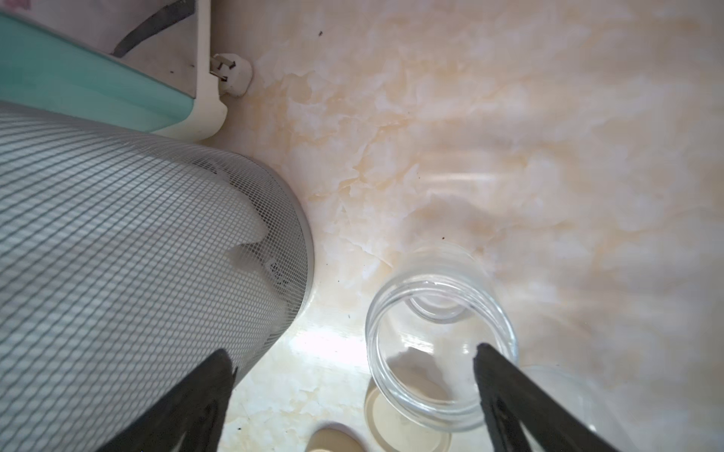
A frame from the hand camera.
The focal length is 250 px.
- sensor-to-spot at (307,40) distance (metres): 0.248
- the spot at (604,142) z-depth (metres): 0.183
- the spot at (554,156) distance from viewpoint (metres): 0.193
